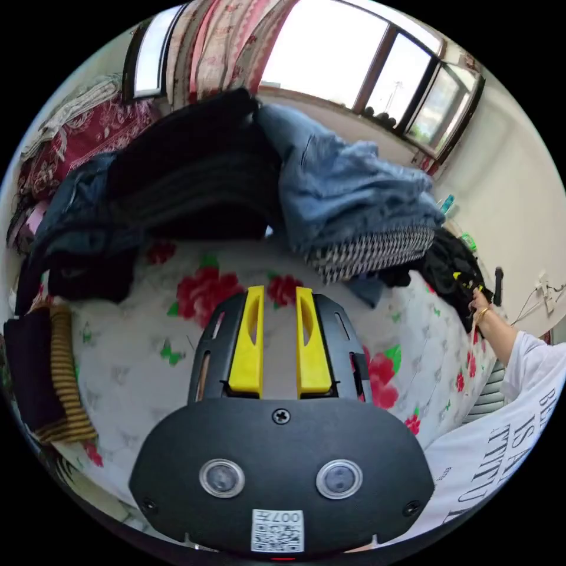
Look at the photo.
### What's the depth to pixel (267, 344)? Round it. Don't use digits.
twenty-five centimetres

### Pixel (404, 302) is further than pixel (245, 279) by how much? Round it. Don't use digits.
five centimetres

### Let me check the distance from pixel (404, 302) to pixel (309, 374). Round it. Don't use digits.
forty-one centimetres

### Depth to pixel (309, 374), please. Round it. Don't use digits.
seven centimetres

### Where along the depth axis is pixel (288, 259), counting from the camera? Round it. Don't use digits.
thirty-five centimetres

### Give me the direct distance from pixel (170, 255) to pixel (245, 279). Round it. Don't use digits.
seventeen centimetres

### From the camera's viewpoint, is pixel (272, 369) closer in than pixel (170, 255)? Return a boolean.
true

